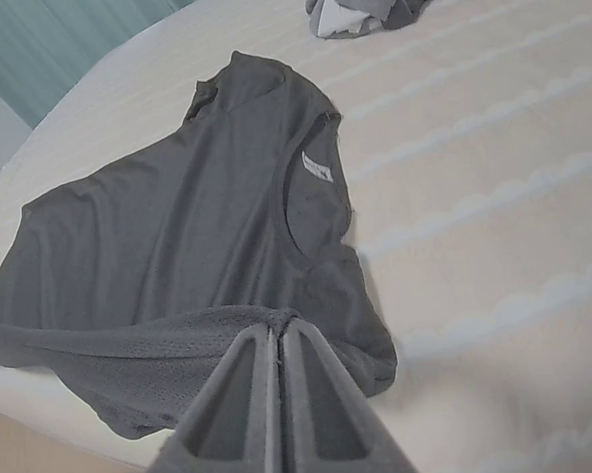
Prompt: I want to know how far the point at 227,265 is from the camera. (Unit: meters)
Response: 0.289 m

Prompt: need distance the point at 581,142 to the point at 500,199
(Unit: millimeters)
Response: 78 mm

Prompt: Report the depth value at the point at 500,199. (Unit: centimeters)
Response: 21.9 cm

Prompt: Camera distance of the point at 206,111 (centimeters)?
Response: 46.9 cm

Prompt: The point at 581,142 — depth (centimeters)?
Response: 20.6 cm

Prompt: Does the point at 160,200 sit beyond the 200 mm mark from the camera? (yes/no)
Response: yes

